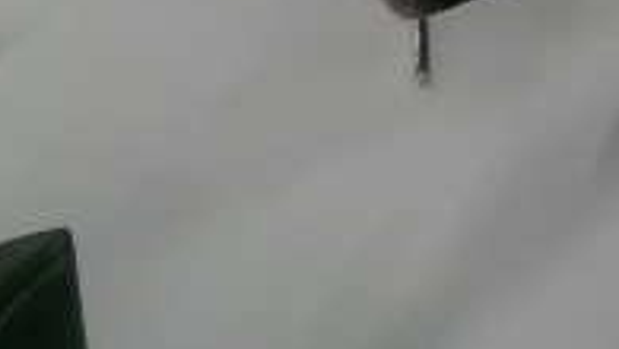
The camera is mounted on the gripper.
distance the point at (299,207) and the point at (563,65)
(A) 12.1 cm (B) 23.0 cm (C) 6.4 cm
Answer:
A
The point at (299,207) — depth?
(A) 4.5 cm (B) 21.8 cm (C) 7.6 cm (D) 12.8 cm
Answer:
B
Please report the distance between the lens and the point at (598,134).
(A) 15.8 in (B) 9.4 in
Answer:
B
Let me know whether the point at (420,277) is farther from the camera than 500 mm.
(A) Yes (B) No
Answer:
B
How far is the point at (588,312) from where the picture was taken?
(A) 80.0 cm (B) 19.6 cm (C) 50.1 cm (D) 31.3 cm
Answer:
B
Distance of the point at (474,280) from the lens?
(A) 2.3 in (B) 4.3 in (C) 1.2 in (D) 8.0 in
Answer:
D
